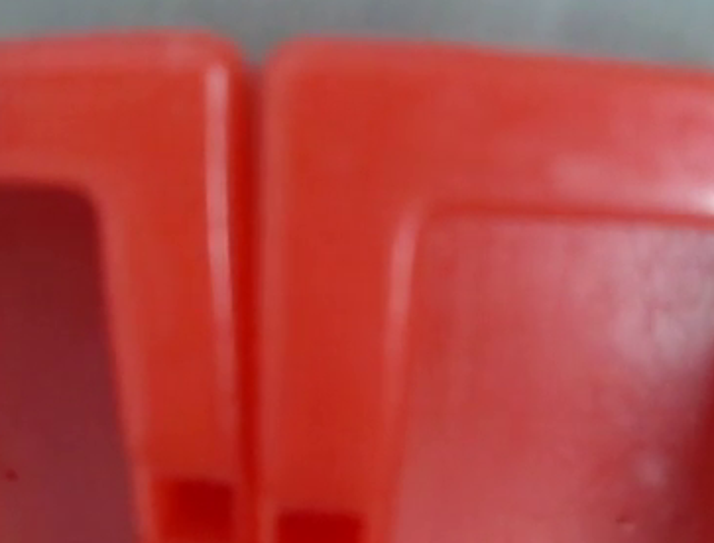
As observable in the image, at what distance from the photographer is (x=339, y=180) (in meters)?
0.052

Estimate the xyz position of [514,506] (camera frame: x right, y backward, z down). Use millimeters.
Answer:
(29, -144, 42)

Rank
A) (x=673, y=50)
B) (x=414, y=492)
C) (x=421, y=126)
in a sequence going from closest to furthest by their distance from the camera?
(x=421, y=126) < (x=673, y=50) < (x=414, y=492)

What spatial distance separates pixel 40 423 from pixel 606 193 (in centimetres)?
11.8

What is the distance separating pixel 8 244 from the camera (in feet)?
0.426

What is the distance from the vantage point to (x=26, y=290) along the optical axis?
13.2 cm

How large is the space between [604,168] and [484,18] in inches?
3.02

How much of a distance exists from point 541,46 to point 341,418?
0.085m

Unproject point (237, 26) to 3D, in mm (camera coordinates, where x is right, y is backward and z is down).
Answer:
(-18, -123, -38)

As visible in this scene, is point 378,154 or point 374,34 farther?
point 374,34

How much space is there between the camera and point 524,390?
0.137m

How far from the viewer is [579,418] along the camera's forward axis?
5.43 inches

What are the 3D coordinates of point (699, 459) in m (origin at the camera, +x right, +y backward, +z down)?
(0.065, -0.140, 0.035)

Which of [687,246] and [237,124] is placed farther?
[687,246]

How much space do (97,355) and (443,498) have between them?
66mm

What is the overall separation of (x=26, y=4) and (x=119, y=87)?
3.45 inches

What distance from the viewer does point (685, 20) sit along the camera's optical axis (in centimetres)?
12.0

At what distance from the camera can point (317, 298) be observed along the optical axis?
5.4cm

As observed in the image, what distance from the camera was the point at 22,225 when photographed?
129 mm

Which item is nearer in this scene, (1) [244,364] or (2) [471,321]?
(1) [244,364]

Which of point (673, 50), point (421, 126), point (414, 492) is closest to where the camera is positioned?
point (421, 126)

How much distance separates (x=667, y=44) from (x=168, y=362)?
0.331ft

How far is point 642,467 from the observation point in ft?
0.462
